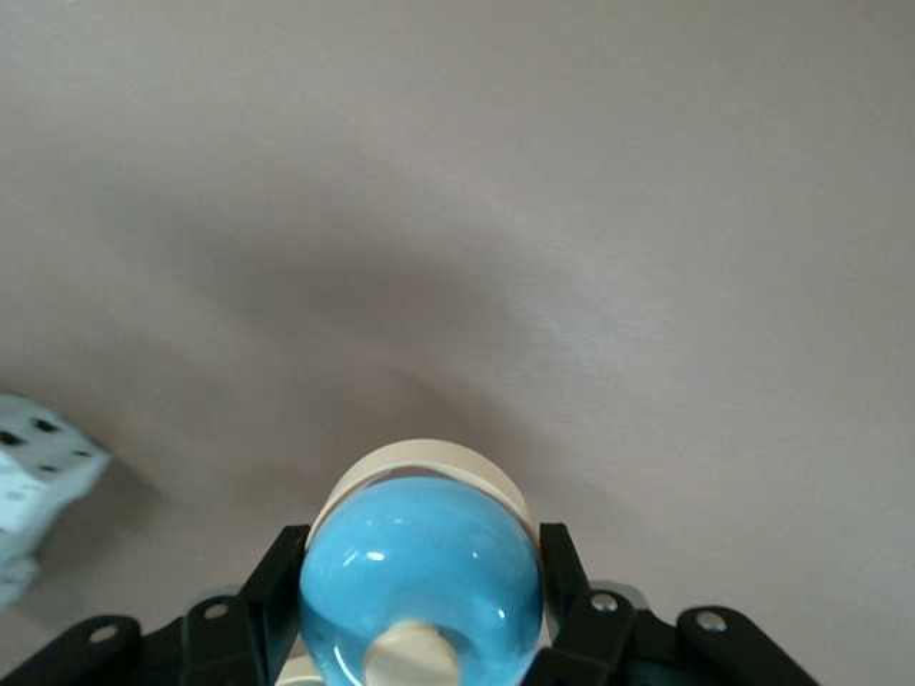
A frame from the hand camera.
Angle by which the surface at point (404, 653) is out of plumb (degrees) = 78
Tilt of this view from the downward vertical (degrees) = 6
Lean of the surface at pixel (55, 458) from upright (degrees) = 0
